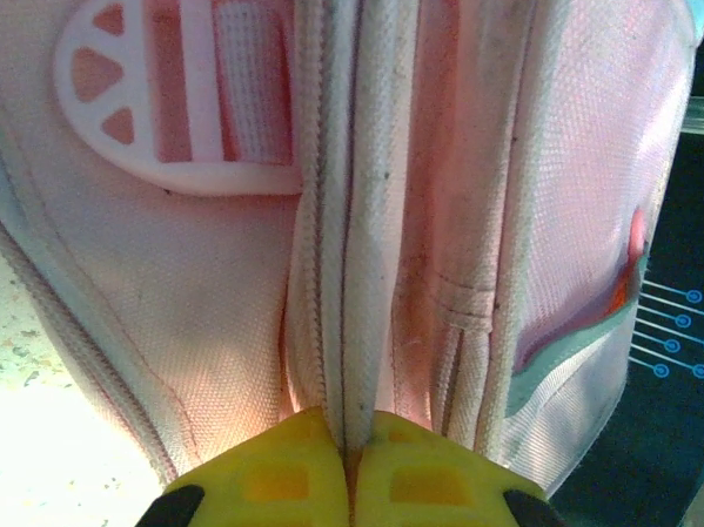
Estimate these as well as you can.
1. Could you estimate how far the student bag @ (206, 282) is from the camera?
It's 86 millimetres away.
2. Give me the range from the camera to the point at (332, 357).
The point at (332, 357) sits about 74 millimetres away.
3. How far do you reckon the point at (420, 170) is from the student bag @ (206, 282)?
Just about 45 millimetres.
